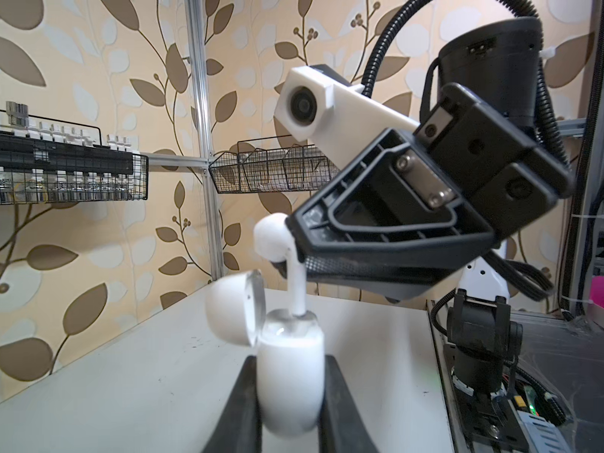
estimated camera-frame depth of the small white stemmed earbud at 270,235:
9cm
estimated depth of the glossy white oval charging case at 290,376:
7cm
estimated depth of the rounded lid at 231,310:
8cm
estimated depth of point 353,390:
43cm
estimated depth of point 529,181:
10cm
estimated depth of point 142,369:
49cm
